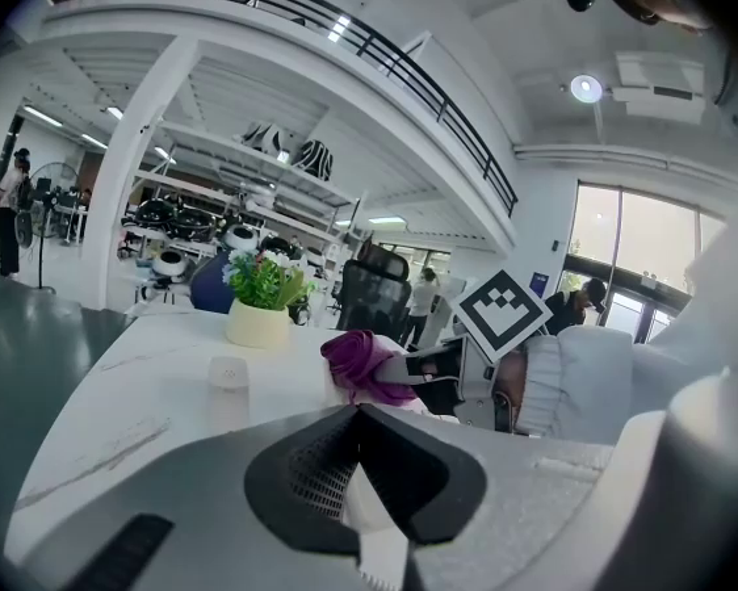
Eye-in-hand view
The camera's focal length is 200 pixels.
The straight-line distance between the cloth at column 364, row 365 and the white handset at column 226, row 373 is 0.16 m.
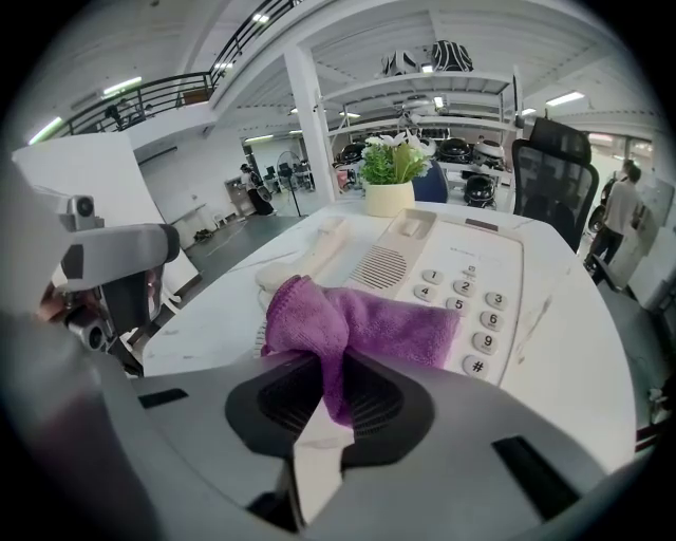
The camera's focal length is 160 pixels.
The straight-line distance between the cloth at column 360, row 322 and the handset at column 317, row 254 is 0.17 m.
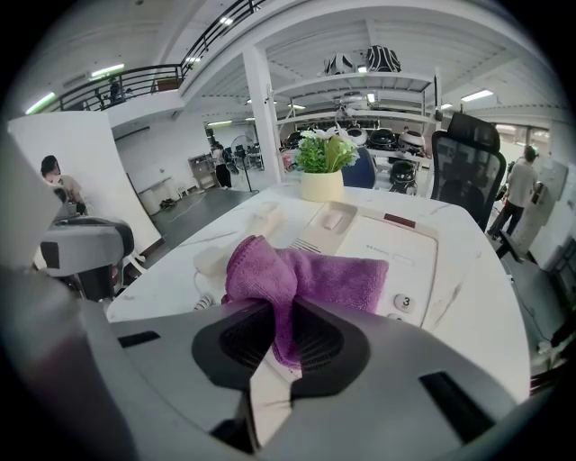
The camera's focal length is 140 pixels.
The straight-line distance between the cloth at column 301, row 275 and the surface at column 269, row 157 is 2.12 m.
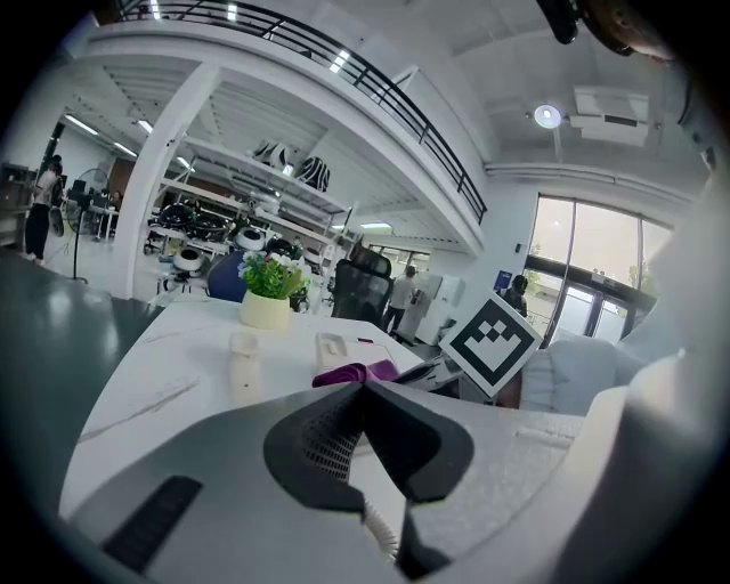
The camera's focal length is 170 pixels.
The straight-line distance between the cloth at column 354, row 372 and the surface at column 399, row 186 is 3.25 m.
